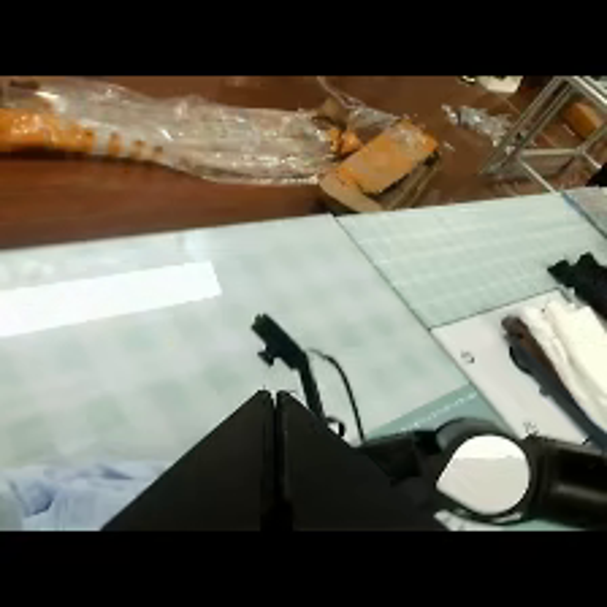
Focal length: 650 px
Where along the depth axis is the spot at (28, 445), counting from the camera?
a) 108.0 cm
b) 192.8 cm
c) 60.5 cm
c)
In this image, is the spot at (451, 226) over 220 cm away from the camera?
a) No
b) Yes
a)
Compute the norm of the vector from the spot at (28, 445) to the spot at (451, 380).
a) 102.9 cm
b) 61.7 cm
b)
What depth would a depth sensor at the camera report for the spot at (451, 380)?
a) 65.3 cm
b) 146.6 cm
c) 43.6 cm
d) 97.9 cm
d)
